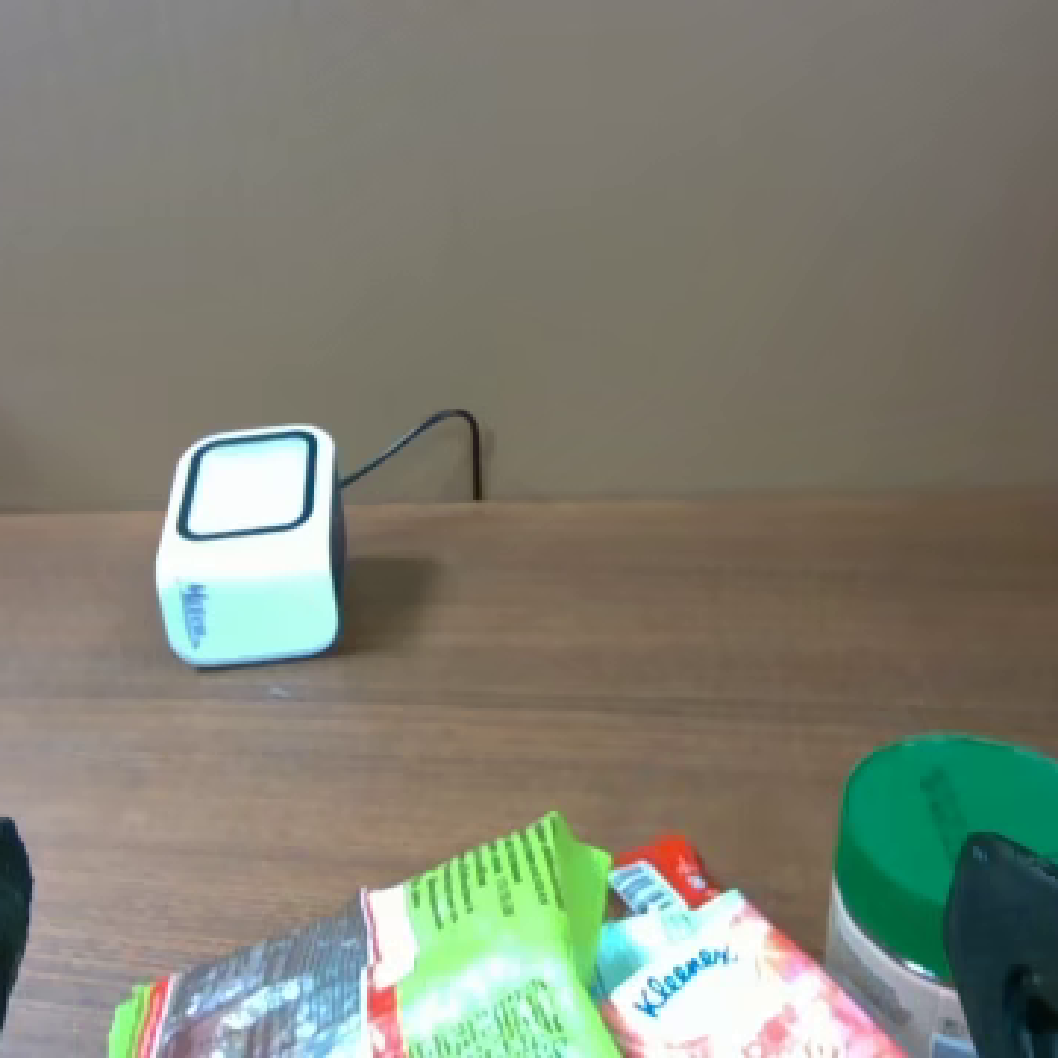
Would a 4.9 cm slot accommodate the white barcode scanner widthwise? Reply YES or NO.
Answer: NO
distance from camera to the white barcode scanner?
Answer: roughly 47.2 cm
